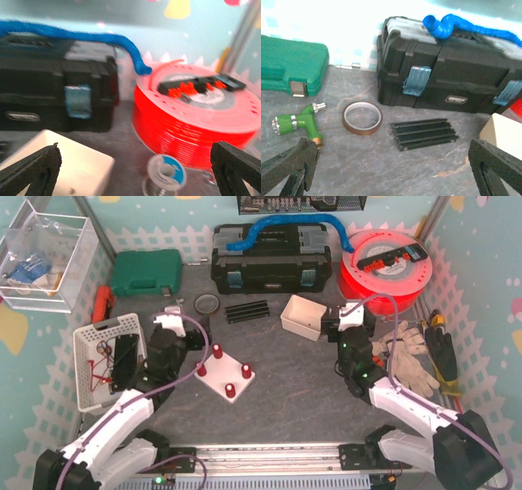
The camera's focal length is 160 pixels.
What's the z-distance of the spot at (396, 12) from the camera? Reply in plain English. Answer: The spot at (396, 12) has a depth from the camera of 46.0 cm.
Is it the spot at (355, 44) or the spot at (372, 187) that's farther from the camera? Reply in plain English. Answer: In this photo, of the spot at (355, 44) and the spot at (372, 187), the more distant one is the spot at (355, 44).
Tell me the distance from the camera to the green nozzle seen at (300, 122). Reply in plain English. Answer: The camera is separated from the green nozzle seen at (300, 122) by 30.4 cm.
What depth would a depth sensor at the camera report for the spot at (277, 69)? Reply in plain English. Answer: The image puts the spot at (277, 69) at a depth of 35.8 cm.
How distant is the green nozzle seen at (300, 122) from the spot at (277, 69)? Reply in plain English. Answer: The distance separating the spot at (277, 69) and the green nozzle seen at (300, 122) is roughly 15.5 cm.
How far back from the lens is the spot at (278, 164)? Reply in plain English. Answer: The spot at (278, 164) has a depth from the camera of 6.6 cm.
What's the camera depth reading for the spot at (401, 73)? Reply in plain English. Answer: The range from the camera to the spot at (401, 73) is 34.0 cm.
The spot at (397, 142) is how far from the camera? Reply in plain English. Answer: The spot at (397, 142) has a depth from the camera of 35.2 cm.
